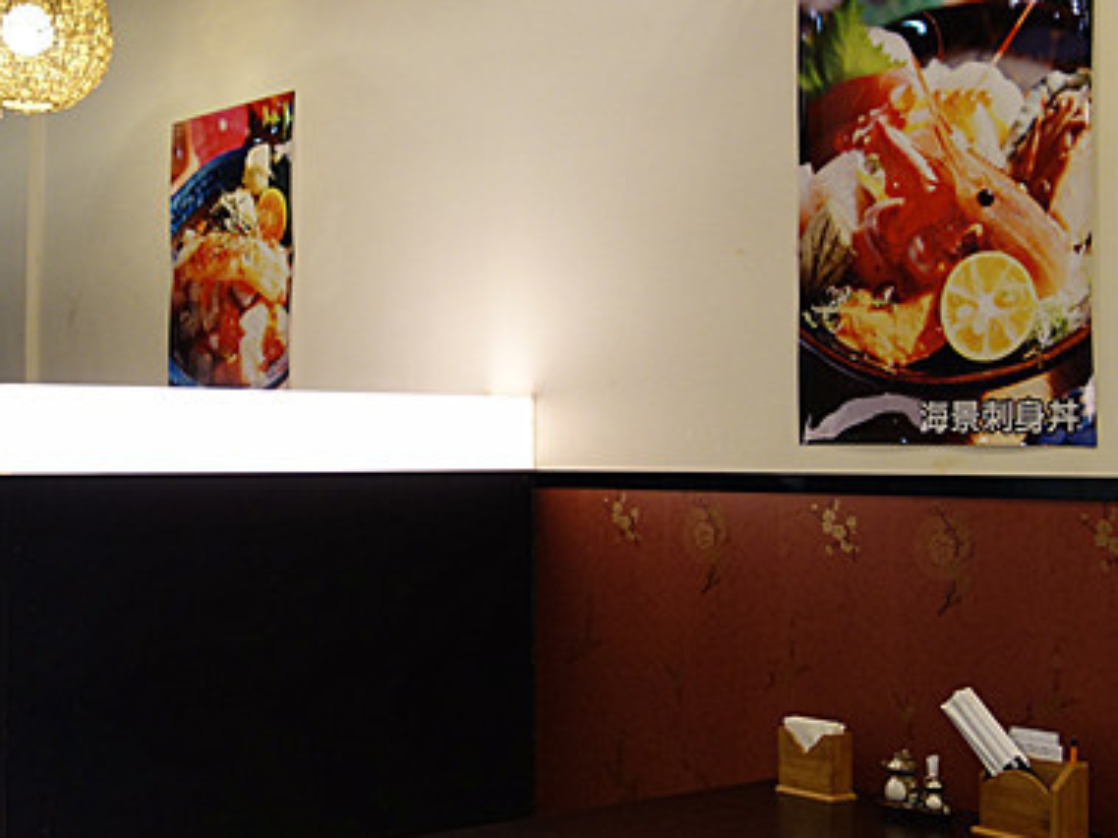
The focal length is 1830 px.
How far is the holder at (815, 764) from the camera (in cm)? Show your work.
Endpoints: (815, 717), (815, 799)
Real span ≈ 14.4 cm
Apparent span = 799 - 717 = 82 px
Depth = focal length * real span / apparent span = 1830 * 14.4 / 82 = 321.4 cm
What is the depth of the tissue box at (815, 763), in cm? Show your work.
Endpoints: (816, 717), (816, 799)
Real span ≈ 14.4 cm
Apparent span = 799 - 717 = 82 px
Depth = focal length * real span / apparent span = 1830 * 14.4 / 82 = 321.4 cm
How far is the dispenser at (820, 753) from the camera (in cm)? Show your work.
Endpoints: (815, 717), (815, 799)
Real span ≈ 14.4 cm
Apparent span = 799 - 717 = 82 px
Depth = focal length * real span / apparent span = 1830 * 14.4 / 82 = 321.4 cm
